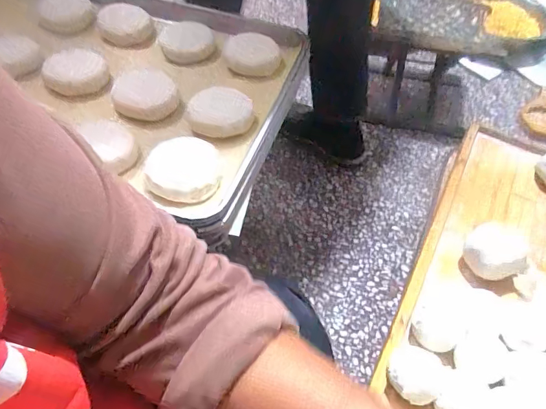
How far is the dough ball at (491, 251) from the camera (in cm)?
53.4
